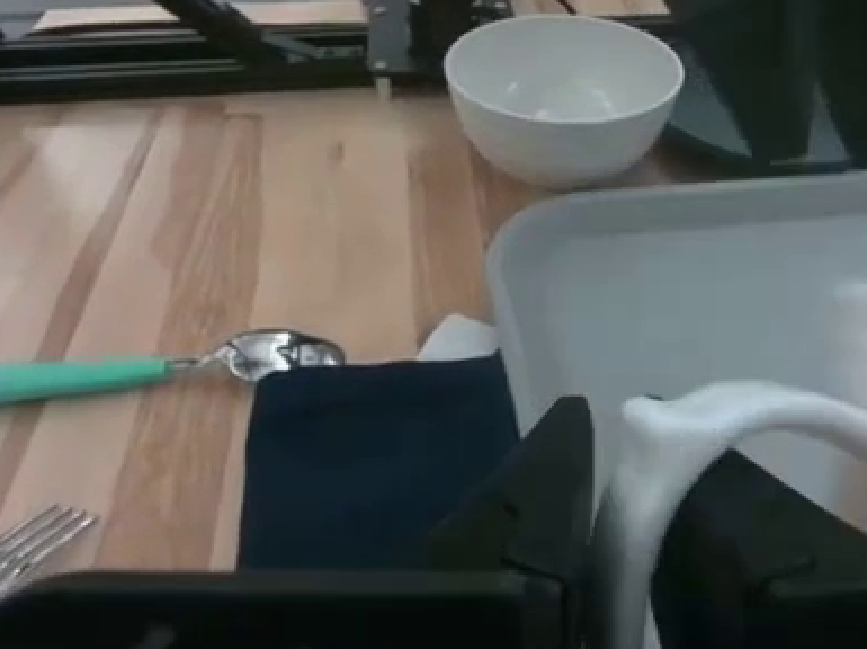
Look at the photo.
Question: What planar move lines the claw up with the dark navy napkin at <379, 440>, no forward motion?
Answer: Left by 82 mm and down by 116 mm.

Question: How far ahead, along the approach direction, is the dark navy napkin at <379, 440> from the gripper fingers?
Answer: 185 mm.

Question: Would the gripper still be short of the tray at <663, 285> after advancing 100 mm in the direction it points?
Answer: Yes.

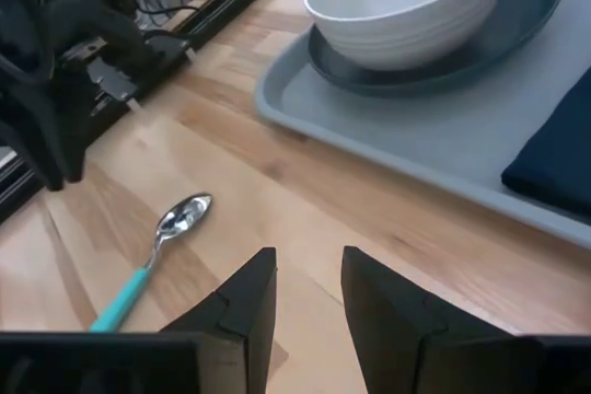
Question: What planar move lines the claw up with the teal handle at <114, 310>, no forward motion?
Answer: Left by 133 mm and down by 118 mm.

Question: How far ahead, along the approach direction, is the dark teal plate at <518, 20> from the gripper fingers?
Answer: 216 mm.

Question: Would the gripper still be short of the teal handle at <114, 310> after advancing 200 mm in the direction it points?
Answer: No.

